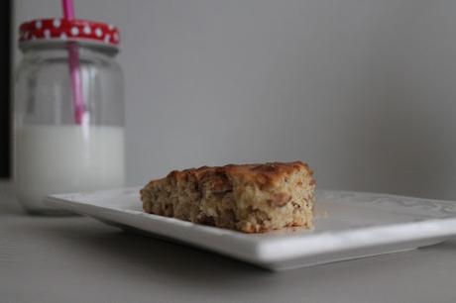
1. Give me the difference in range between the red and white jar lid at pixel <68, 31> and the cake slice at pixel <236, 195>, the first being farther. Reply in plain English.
Behind the cake slice at pixel <236, 195>, at a greater camera distance, sits the red and white jar lid at pixel <68, 31>, by 169 mm.
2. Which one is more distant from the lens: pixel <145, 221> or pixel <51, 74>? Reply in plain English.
Of pixel <145, 221> and pixel <51, 74>, the one sitting further away is pixel <51, 74>.
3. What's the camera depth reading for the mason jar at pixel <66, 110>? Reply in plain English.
Along the camera's viewing axis, the mason jar at pixel <66, 110> is 626 mm out.
